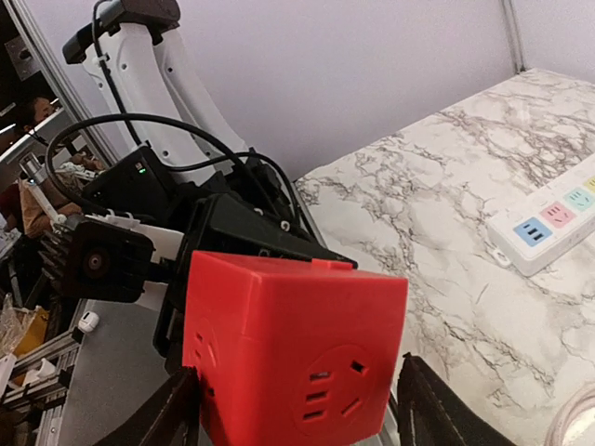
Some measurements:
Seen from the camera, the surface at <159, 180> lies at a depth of 23.0 cm.
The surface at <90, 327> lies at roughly 52.7 cm from the camera.
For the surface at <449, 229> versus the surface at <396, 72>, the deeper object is the surface at <396, 72>.
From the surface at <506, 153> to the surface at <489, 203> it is 12.8 cm.
